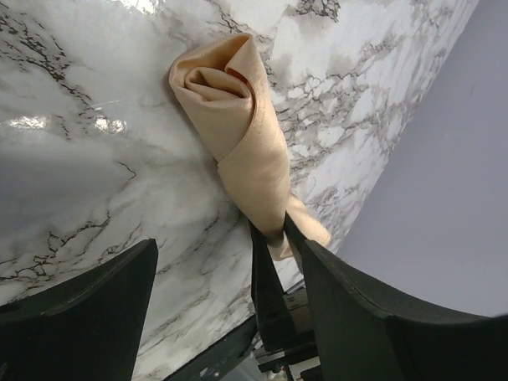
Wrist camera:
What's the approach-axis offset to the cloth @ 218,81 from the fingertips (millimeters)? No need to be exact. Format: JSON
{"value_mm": 67}
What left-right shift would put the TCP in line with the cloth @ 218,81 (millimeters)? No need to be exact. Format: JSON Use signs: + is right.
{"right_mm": -5}
